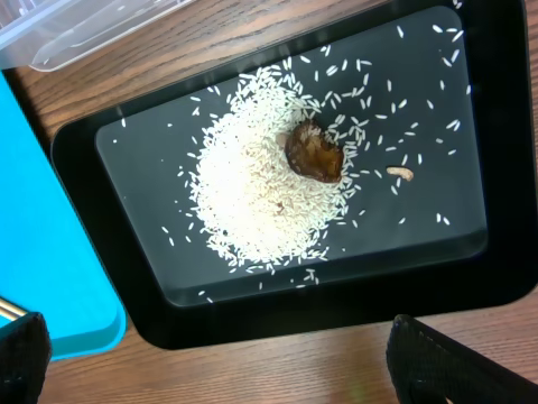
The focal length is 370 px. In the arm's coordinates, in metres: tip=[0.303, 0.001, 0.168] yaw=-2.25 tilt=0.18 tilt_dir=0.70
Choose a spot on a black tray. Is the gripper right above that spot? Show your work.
Black tray: at (510, 168)
Going straight down, the gripper lands at: (261, 157)
Error right in the picture ~ 0.145 m
Error up in the picture ~ 0.005 m, ignoring height (the point only appears below the landing spot because of the viewpoint)
Picture right, in the arm's axes = (cos(yaw), sin(yaw)) = (cos(-2.25), sin(-2.25)) = (-0.628, -0.778)
Picture up, in the arm's axes = (-sin(yaw), cos(yaw)) = (0.778, -0.628)
Move = error right * picture right + error up * picture up = 0.145 * (-0.628, -0.778) + 0.005 * (0.778, -0.628) = (-0.087, -0.116) m
Target = tip + move = (0.303, 0.001) + (-0.087, -0.116) = (0.216, -0.115) m
Length of the move = sqrt((-0.087)**2 + (-0.116)**2) = 0.145 m
Lined up (within 0.02 m)? 0.145 >= 0.02, so no
